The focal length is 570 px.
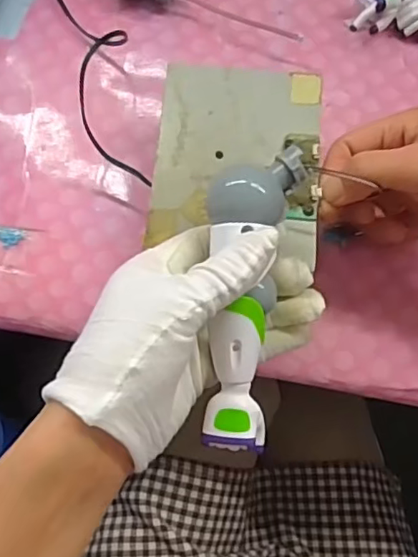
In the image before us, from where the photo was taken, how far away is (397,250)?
0.37m

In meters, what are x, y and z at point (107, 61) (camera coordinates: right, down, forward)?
(-0.071, -0.149, 0.402)

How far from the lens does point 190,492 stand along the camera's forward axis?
17.38 inches

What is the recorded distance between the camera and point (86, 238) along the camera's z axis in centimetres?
36.6

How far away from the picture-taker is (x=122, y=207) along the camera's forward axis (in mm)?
371

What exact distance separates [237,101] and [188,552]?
0.32 metres

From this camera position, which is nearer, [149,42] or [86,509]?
[86,509]

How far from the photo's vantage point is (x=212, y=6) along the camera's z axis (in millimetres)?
420

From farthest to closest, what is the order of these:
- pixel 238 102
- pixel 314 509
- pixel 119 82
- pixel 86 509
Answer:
pixel 314 509, pixel 119 82, pixel 238 102, pixel 86 509

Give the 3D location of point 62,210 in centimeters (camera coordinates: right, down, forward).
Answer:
(-9.4, -4.3, 37.0)

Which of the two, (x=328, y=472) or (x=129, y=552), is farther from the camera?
(x=328, y=472)

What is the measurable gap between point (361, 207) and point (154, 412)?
0.16 metres

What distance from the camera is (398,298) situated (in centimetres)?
35.9

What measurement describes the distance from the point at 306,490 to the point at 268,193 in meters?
0.32

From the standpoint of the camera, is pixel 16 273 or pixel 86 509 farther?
pixel 16 273

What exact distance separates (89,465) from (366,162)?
0.645ft

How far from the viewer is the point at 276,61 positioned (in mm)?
406

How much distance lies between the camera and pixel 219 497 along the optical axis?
450mm

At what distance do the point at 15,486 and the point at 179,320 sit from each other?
3.73 inches

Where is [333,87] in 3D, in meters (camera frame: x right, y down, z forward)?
(0.085, -0.131, 0.406)

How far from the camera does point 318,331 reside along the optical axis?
0.35 m

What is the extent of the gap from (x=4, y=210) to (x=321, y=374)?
0.23m

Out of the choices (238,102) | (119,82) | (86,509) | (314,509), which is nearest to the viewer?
(86,509)
